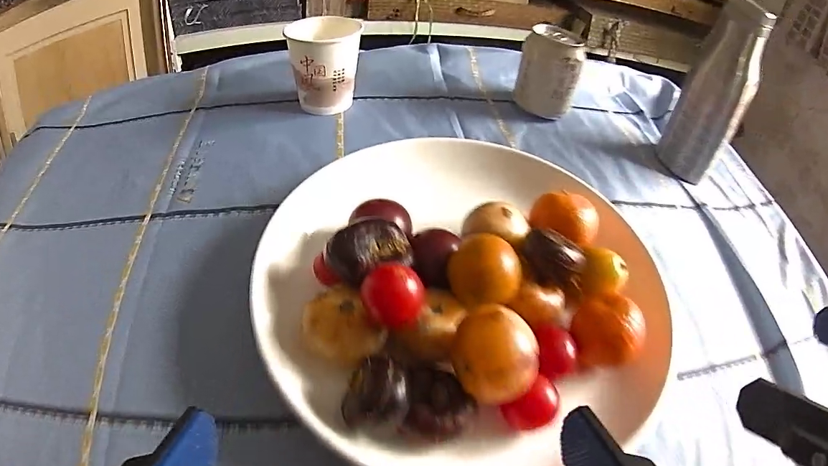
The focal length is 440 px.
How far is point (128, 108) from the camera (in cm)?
40.9
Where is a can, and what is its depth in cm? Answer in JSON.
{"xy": [551, 69], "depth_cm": 37.1}
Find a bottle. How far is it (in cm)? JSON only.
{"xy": [718, 92], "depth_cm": 30.3}
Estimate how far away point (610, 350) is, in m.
0.215
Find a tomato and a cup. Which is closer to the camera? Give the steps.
Tomato: pixel (392, 289), depth ≈ 20.2 cm
Cup: pixel (320, 43), depth ≈ 33.2 cm
Compare the depths: 20.2 < 33.2
Closer: tomato
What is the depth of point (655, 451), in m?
0.218
